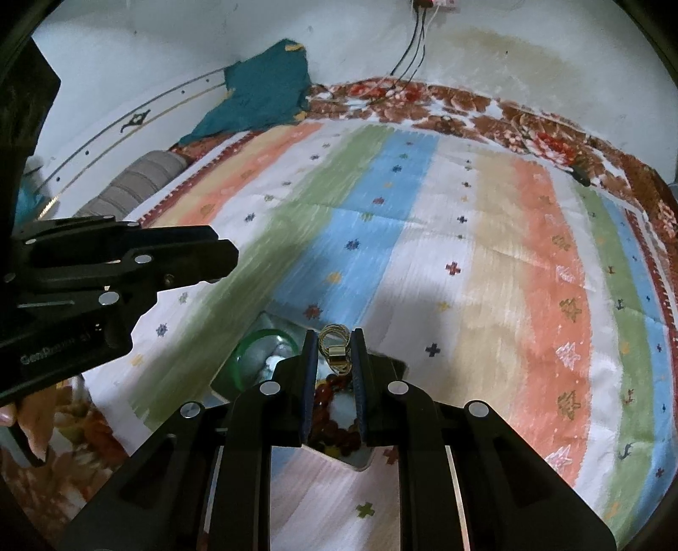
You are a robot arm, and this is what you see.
In this image, the depth of the spot at (314,104) is roughly eighty centimetres.
In this image, the depth of the spot at (259,479) is roughly four centimetres.
In this image, the depth of the spot at (297,342) is roughly twenty-four centimetres.
